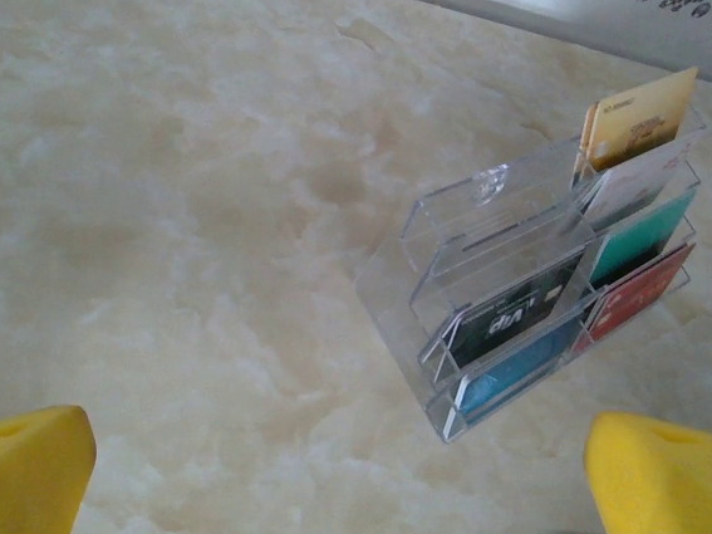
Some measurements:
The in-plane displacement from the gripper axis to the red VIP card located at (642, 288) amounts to 18.2 cm right and 7.5 cm down.
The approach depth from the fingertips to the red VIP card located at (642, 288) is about 18.6 cm.
